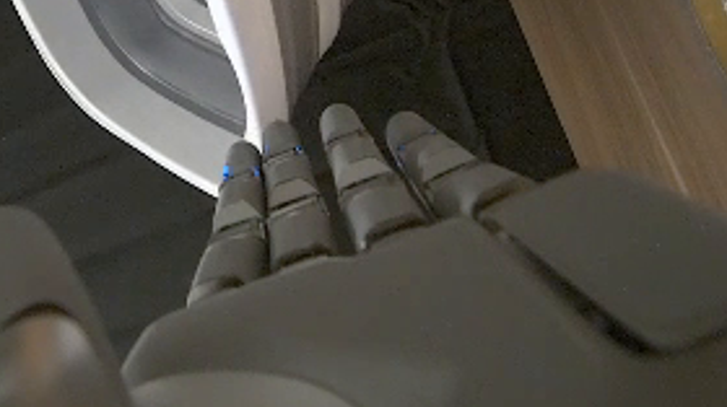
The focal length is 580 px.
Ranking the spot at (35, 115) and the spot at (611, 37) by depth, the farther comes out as the spot at (35, 115).
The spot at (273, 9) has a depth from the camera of 11 in.
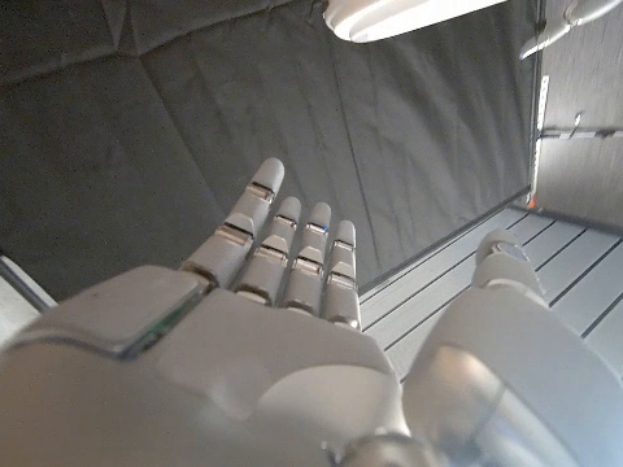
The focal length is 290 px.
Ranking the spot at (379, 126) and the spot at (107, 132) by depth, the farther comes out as the spot at (379, 126).
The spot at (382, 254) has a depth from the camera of 38 in.
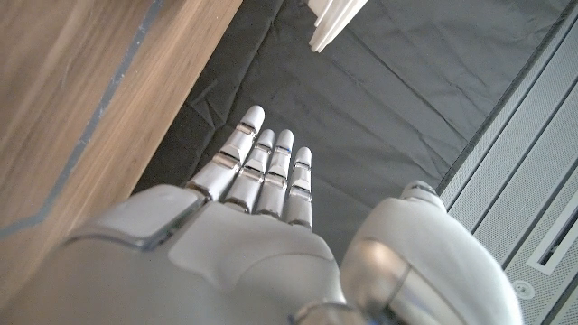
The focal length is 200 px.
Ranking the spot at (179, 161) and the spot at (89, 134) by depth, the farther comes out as the spot at (179, 161).
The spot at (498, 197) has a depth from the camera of 45 in.
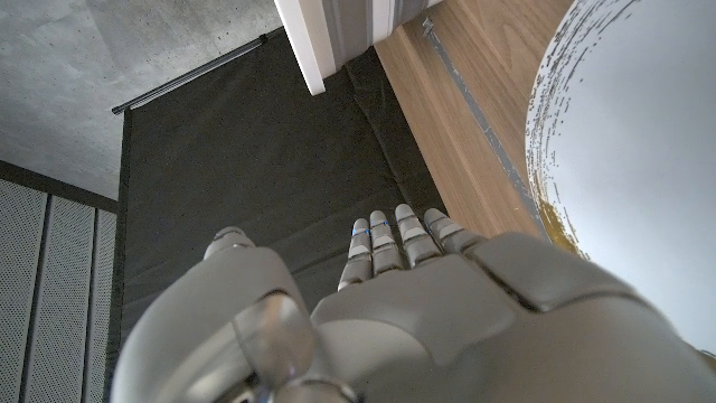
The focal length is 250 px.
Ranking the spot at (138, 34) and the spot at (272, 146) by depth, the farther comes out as the spot at (138, 34).
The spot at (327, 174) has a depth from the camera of 25 in.
